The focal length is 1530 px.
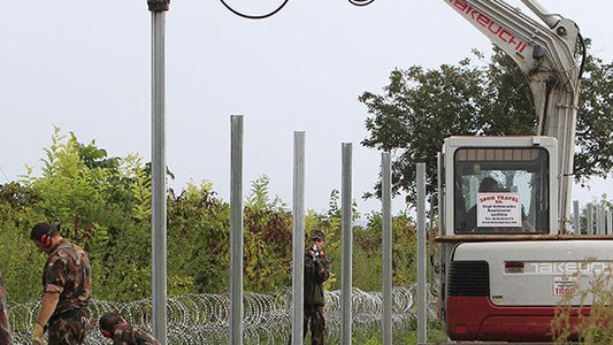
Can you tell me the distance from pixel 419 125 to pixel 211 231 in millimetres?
28226

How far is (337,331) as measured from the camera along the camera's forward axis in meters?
27.6

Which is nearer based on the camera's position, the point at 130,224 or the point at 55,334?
the point at 55,334

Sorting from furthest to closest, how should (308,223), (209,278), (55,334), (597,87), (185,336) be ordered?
1. (597,87)
2. (308,223)
3. (209,278)
4. (185,336)
5. (55,334)

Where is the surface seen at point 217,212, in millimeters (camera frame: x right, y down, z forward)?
(-1441, 646, 24815)

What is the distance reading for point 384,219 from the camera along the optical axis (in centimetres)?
2357

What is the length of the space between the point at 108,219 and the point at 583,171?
98.9 feet

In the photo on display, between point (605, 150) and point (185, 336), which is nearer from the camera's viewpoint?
point (185, 336)

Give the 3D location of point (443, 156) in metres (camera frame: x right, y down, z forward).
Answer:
(1.49, -0.17, 16.66)

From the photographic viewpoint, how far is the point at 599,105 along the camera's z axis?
160ft

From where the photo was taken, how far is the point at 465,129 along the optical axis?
170 feet

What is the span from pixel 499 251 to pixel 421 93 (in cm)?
3805

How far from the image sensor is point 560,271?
47.3 feet

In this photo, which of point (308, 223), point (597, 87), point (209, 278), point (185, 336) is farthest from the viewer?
point (597, 87)

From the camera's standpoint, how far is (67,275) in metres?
13.7

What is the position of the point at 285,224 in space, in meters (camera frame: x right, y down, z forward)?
(-0.37, 0.94, 27.44)

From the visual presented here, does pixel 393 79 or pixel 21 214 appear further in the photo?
pixel 393 79

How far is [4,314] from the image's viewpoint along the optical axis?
498 inches

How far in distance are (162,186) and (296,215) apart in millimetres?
3216

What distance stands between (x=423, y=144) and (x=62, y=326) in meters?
38.5

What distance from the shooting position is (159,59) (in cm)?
1756

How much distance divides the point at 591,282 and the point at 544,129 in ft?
21.4

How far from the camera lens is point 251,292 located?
25127mm
